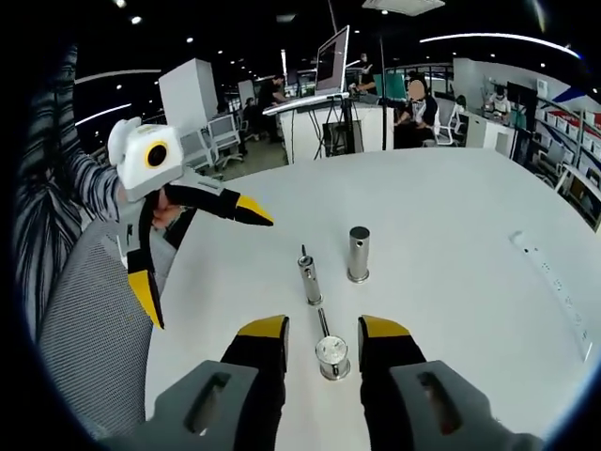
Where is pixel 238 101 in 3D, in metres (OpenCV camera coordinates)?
(-1.773, -3.035, 3.771)

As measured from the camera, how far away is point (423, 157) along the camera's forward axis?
1.656 ft

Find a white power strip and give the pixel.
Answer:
(554, 282)

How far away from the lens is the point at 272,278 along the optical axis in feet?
0.80

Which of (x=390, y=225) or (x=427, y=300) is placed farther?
(x=390, y=225)

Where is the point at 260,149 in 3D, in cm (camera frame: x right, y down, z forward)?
(-103.2, -158.2, 362.7)

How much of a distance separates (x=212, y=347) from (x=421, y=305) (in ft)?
0.77

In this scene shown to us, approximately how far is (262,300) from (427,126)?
245.6cm

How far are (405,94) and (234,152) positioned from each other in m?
3.05

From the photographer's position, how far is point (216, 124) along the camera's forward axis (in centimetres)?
252.5

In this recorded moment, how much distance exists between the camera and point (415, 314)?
176 mm

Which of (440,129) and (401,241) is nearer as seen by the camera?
(401,241)

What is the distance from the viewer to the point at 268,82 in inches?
126.83

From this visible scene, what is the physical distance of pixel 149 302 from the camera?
0.11 metres

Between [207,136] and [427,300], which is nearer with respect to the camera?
[427,300]

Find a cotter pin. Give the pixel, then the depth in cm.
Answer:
[322, 322], 18.8 cm

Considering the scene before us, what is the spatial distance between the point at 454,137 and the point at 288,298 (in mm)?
3875

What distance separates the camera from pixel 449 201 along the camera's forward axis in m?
0.32

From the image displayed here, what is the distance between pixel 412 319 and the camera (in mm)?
172
